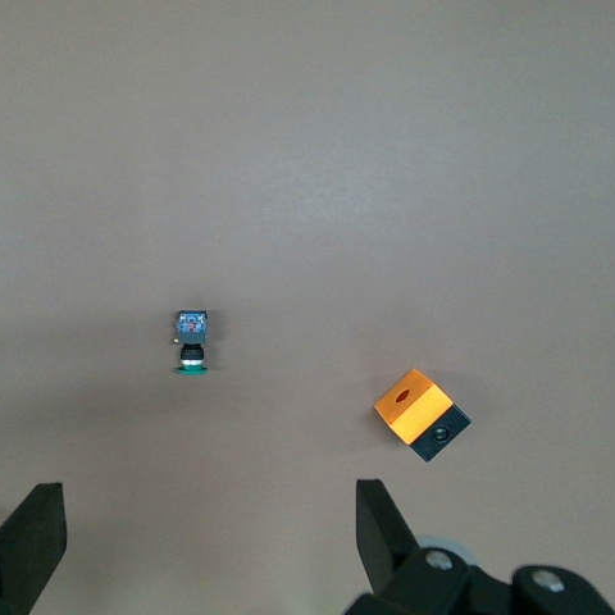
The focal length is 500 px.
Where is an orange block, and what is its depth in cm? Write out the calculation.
Position in the image: (415, 402)
Opposite edges: (390, 427), (434, 385)
Size in the image = √((434 - 390)² + (427 - 385)²) = 61 px
Real size ≈ 7.0 cm
Depth = focal length × real size / size in the image = 500 × 7.0 / 61 = 57.4 cm
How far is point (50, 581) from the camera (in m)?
0.687
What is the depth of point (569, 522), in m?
0.662
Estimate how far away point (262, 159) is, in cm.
60.3
